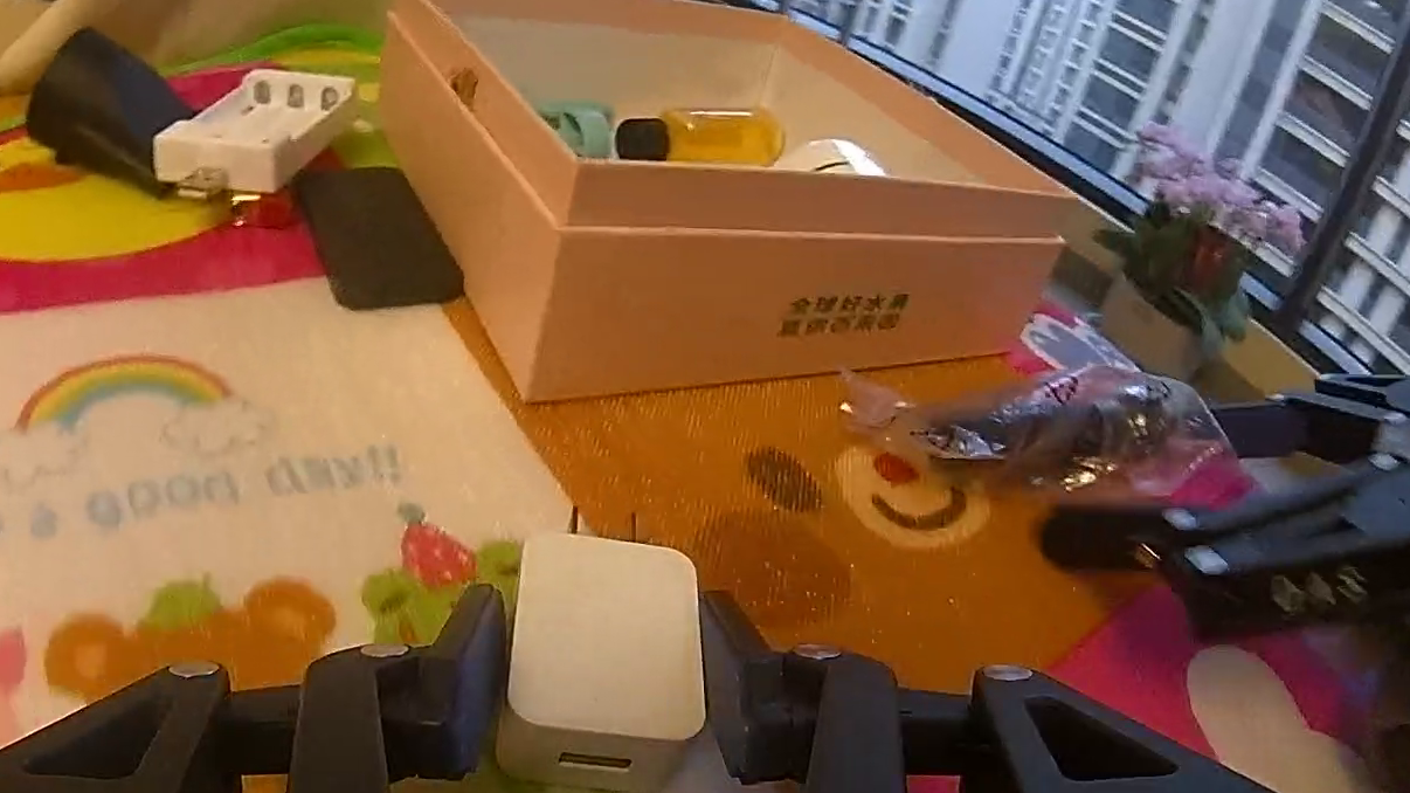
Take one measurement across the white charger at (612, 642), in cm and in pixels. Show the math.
Physical size ≈ 4.1 cm
Opposite edges: (590, 789), (629, 541)
Apparent size = √((629 − 590)² + (789 − 541)²) = 251 px
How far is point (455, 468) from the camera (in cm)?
20.4
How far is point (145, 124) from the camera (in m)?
0.27
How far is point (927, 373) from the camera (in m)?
0.29
